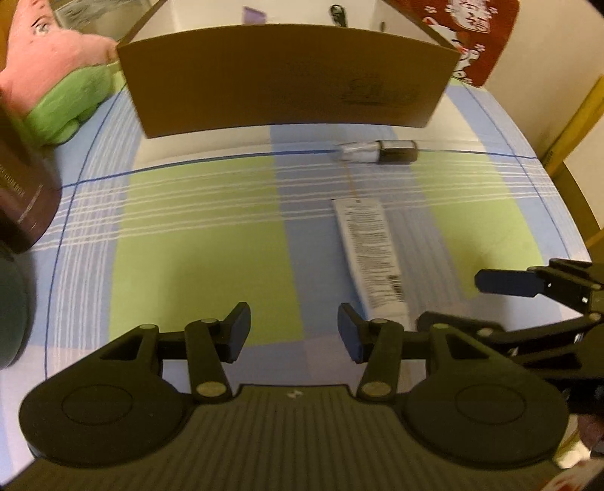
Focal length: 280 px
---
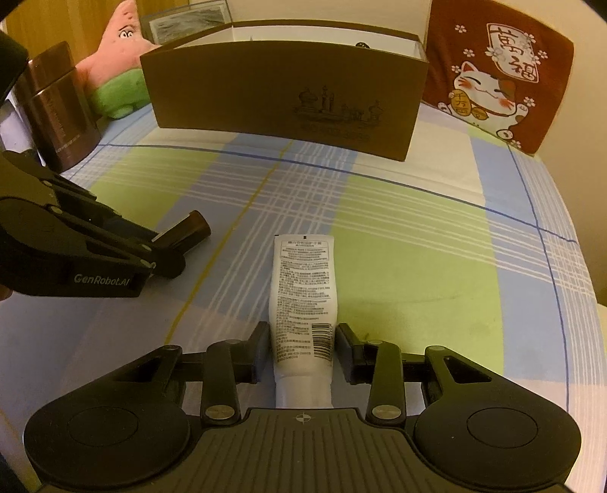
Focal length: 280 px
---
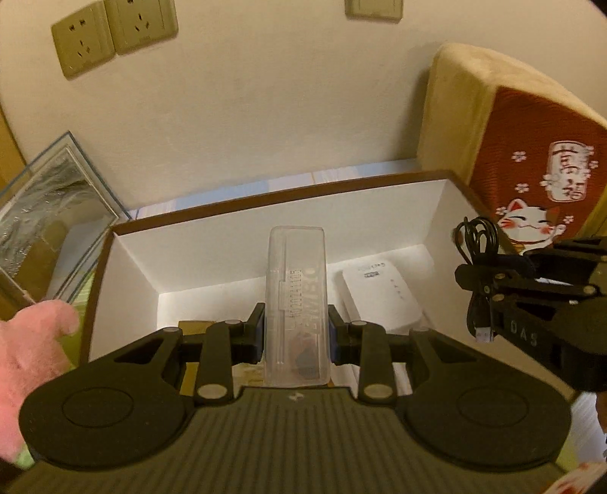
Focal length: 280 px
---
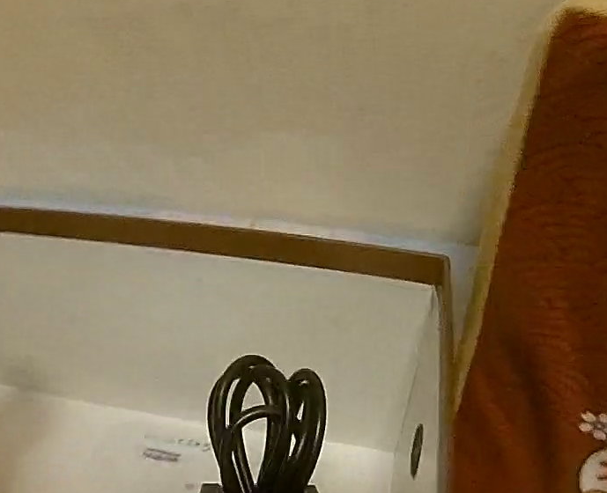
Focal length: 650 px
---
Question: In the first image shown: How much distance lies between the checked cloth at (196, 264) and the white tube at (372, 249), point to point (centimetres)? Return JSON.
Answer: {"estimate_cm": 13.8}

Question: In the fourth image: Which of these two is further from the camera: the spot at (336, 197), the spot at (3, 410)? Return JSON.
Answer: {"estimate": "spot at (336, 197)"}

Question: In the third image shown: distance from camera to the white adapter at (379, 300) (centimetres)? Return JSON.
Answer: {"estimate_cm": 24.3}

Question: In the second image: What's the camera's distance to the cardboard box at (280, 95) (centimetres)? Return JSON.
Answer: {"estimate_cm": 26.0}

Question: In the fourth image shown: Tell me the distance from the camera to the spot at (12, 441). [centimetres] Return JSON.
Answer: {"estimate_cm": 29.1}

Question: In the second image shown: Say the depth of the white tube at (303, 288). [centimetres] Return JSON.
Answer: {"estimate_cm": 16.2}

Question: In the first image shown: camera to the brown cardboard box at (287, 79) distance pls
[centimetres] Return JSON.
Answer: {"estimate_cm": 23.5}

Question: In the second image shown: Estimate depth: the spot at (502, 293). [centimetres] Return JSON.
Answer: {"estimate_cm": 18.6}

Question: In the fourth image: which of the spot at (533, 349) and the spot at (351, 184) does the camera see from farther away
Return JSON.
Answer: {"estimate": "spot at (351, 184)"}

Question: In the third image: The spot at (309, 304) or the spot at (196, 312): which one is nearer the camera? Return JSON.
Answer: {"estimate": "spot at (309, 304)"}

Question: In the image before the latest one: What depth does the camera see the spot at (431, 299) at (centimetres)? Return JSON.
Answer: {"estimate_cm": 28.6}

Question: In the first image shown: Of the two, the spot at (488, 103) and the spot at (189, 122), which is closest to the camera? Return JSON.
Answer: {"estimate": "spot at (189, 122)"}

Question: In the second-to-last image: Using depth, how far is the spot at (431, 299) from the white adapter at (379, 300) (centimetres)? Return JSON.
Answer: {"estimate_cm": 8.8}

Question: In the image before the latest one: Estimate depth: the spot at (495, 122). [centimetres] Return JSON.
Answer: {"estimate_cm": 18.8}

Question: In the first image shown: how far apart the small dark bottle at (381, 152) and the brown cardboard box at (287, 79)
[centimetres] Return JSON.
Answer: {"estimate_cm": 11.6}

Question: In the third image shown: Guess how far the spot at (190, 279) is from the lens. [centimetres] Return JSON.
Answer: {"estimate_cm": 29.5}

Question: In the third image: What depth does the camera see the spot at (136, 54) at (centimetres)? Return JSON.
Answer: {"estimate_cm": 25.3}

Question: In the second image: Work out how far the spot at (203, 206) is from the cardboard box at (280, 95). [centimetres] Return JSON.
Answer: {"estimate_cm": 14.4}

